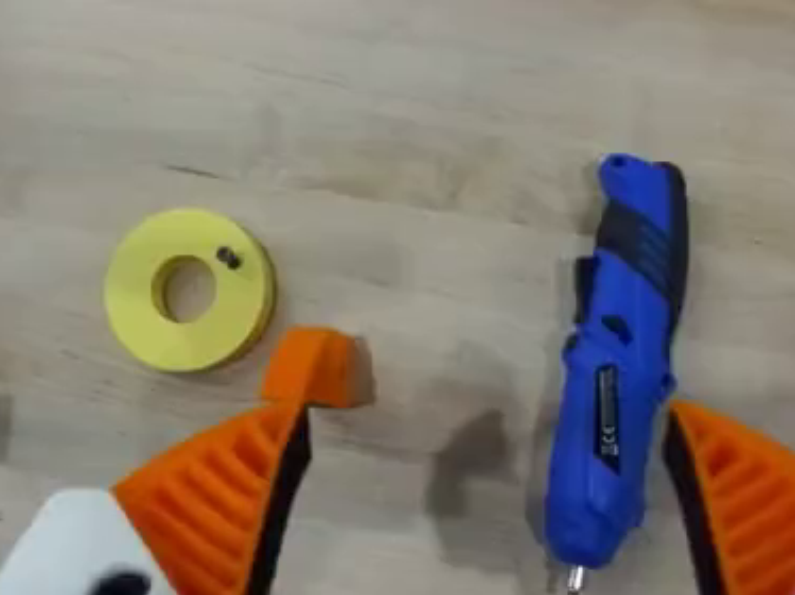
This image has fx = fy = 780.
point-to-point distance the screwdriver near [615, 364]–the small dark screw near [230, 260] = 21 centimetres
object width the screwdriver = 5 centimetres
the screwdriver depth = 37 centimetres
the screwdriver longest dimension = 20 centimetres
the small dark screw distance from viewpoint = 41 centimetres
